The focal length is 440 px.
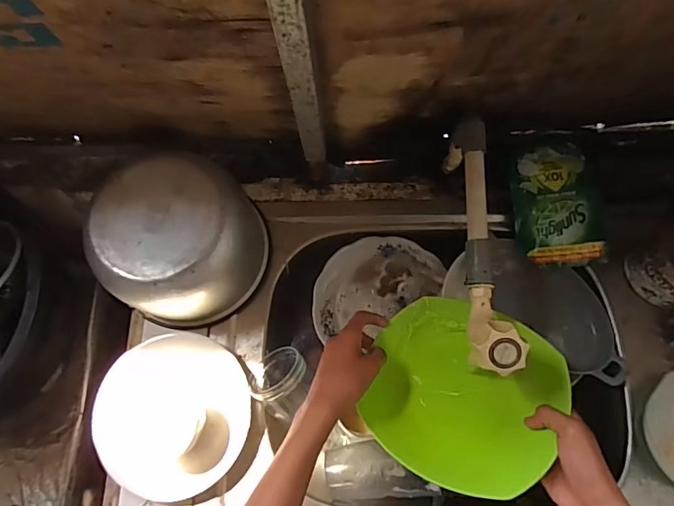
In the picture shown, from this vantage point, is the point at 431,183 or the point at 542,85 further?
the point at 431,183

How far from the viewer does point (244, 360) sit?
59.7cm

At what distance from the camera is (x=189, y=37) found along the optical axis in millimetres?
453

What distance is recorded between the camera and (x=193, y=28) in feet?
1.44

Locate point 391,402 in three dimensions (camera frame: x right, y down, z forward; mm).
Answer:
(65, 180, 536)

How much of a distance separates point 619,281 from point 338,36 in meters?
0.50

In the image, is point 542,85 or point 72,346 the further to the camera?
point 72,346

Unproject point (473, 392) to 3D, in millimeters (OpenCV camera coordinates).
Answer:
(164, 169, 542)

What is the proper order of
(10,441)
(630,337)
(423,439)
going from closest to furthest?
(423,439)
(630,337)
(10,441)

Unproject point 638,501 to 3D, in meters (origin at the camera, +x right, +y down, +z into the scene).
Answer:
(0.357, 0.295, 0.540)

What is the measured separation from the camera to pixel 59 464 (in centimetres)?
72.0

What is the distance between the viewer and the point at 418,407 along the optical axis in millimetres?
537

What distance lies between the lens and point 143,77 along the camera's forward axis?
1.712 feet

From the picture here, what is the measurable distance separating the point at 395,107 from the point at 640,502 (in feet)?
1.84

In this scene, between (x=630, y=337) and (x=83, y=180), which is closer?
(x=630, y=337)

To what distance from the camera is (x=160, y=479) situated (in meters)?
0.55

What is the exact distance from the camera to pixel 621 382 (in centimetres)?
58.1

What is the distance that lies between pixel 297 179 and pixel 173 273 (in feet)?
0.88

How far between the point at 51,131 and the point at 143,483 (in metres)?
0.54

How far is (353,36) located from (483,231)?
0.26 m

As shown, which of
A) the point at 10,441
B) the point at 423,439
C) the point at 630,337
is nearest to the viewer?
the point at 423,439

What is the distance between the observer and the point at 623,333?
23.83 inches

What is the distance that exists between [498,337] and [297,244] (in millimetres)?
328
